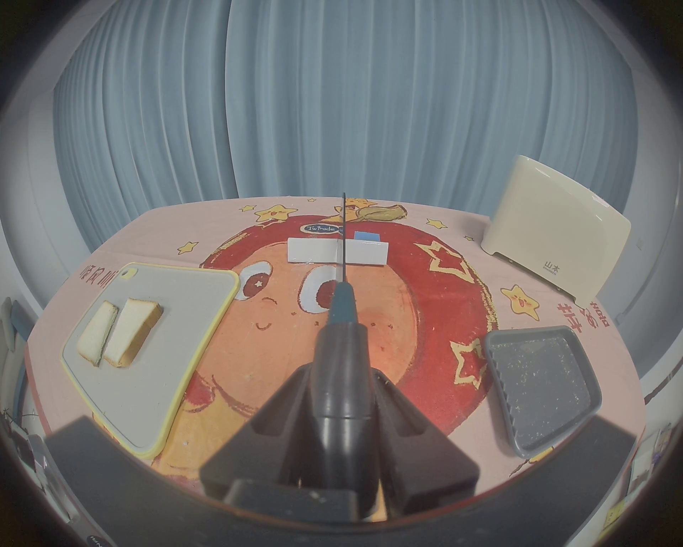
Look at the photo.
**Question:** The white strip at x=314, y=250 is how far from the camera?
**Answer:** Roughly 0.210 meters.

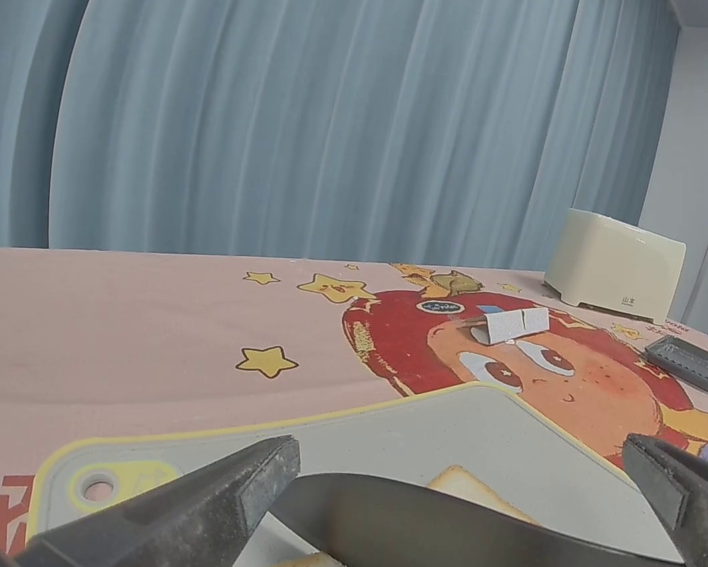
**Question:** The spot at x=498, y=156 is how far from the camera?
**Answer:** Roughly 1.212 meters.

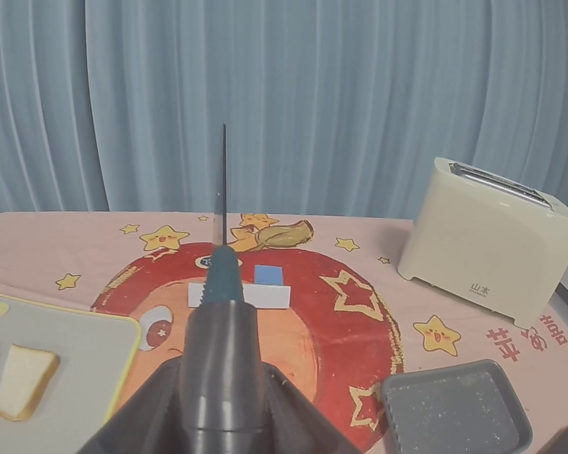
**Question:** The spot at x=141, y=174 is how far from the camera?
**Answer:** Roughly 0.874 meters.

